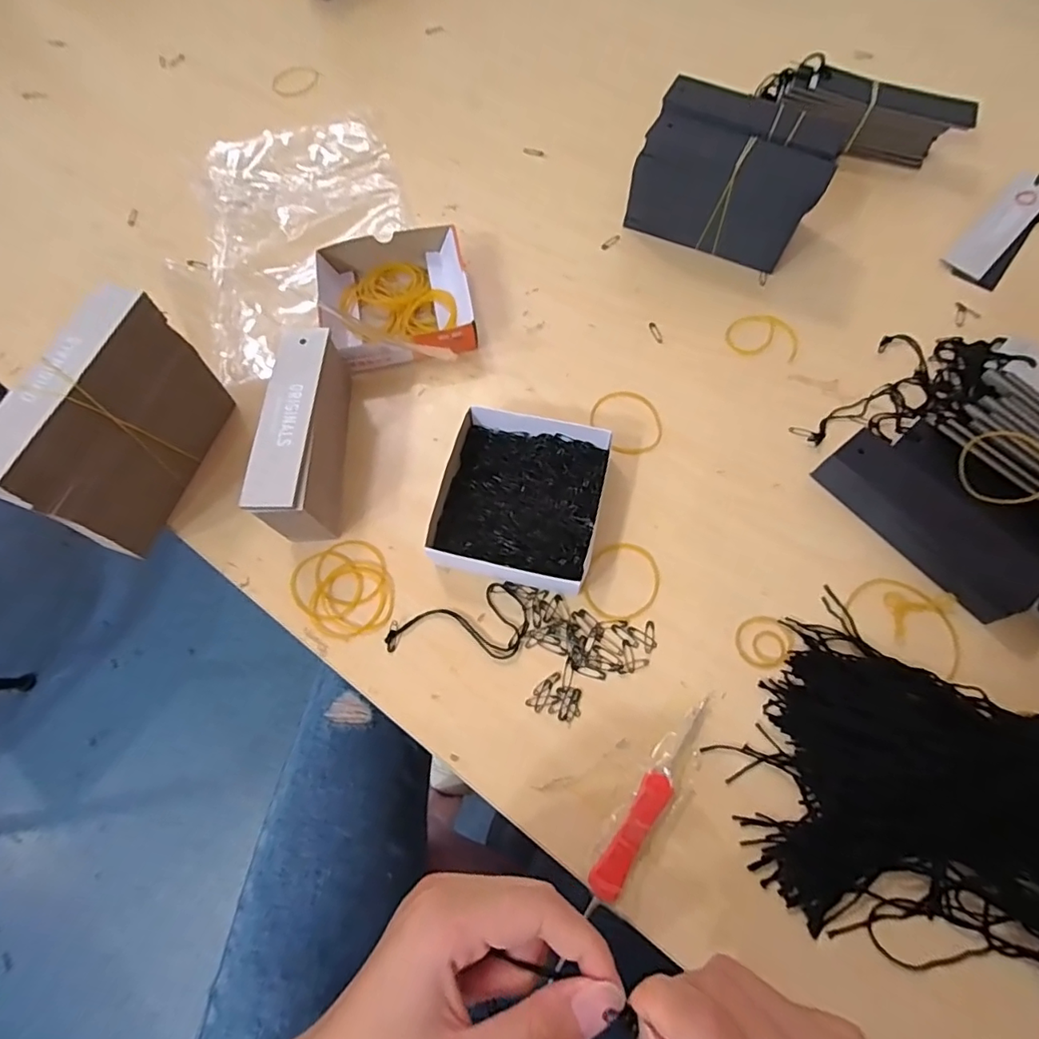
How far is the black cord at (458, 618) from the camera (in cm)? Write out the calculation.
Edge pixels: (383, 642), (508, 591)
Physical size ~ 8.1 cm
Size in pixels = sqrt((508 - 383)**2 + (642 - 591)**2) = 135 px
Focal length ~ 540 px
Distance = focal length * physical size / size in pixels = 540 * 8.1 / 135 = 32.4 cm
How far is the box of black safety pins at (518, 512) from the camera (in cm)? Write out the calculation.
Edge pixels: (535, 415), (498, 580)
Physical size ~ 10.7 cm
Size in pixels = sqrt((535 - 498)**2 + (580 - 415)**2) = 169 px
Distance = focal length * physical size / size in pixels = 540 * 10.7 / 169 = 34.2 cm
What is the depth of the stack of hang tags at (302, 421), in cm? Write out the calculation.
Edge pixels: (304, 328), (290, 541)
Physical size ~ 13.6 cm
Size in pixels = sqrt((304 - 290)**2 + (541 - 328)**2) = 213 px
Distance = focal length * physical size / size in pixels = 540 * 13.6 / 213 = 34.5 cm
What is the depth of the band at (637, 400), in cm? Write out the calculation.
Edge pixels: (589, 423), (662, 423)
Physical size ~ 5.0 cm
Size in pixels = 662 - 589 = 73 px
Distance = focal length * physical size / size in pixels = 540 * 5.0 / 73 = 37.0 cm
